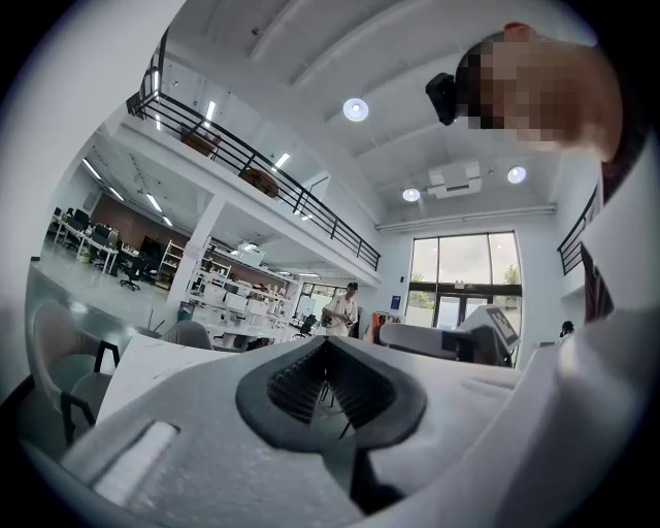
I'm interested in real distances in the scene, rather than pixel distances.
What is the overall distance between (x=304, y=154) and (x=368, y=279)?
473.0 cm

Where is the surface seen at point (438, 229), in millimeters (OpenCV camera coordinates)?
(3867, -1171, 4806)

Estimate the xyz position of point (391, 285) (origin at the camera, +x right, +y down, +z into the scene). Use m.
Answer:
(2.146, 0.793, 5.173)

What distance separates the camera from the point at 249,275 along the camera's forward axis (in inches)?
282.15

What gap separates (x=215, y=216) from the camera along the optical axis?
82.06 inches

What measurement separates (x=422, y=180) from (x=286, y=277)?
201.56 inches

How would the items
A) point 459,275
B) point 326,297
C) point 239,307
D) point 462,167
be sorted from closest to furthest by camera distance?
point 239,307 < point 462,167 < point 459,275 < point 326,297

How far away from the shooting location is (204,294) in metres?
2.09

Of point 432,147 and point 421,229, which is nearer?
point 432,147

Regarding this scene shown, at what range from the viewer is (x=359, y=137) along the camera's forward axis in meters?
3.73

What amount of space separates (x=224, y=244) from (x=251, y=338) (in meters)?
5.00

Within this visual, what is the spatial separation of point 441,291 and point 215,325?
584.0cm

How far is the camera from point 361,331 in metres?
5.11

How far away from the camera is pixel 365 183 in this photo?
16.709 feet

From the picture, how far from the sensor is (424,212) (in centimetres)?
475.8

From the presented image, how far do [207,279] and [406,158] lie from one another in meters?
8.41

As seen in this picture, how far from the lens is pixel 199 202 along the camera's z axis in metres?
2.78

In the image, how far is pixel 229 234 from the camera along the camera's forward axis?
4.46 m

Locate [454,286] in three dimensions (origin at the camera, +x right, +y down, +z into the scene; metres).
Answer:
(3.841, 0.735, 4.029)

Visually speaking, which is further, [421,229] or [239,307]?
[421,229]

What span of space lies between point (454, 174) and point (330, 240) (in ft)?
12.72

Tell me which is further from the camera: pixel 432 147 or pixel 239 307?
pixel 432 147

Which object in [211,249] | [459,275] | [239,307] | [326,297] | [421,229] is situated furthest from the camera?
[326,297]
